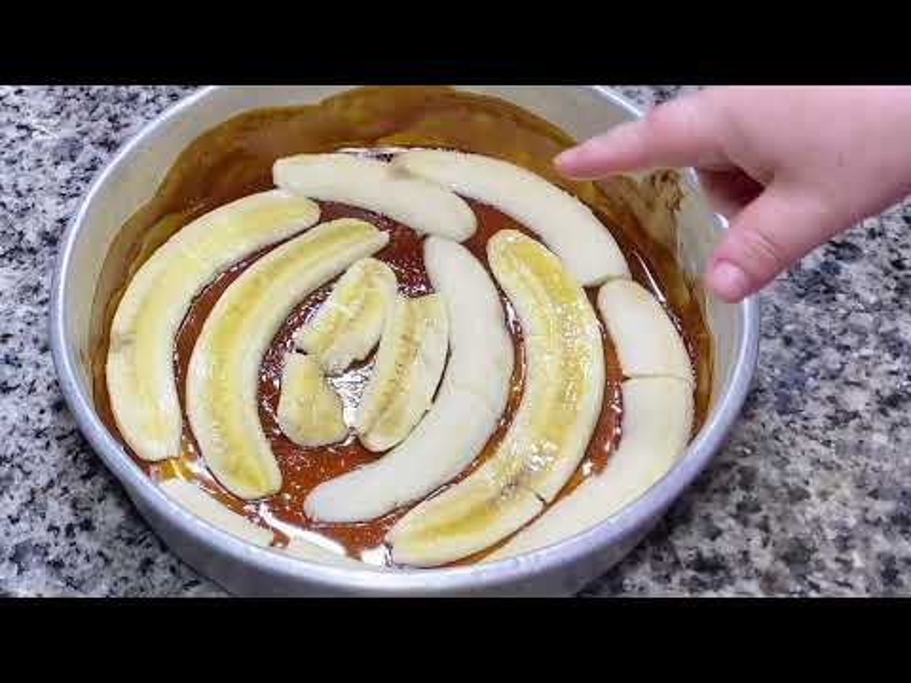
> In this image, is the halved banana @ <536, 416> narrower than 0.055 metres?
yes
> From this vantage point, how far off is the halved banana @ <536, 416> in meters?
about 0.632 metres
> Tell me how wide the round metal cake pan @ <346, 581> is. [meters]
about 0.225 metres
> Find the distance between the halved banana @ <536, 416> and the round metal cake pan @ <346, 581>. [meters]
about 0.116 metres
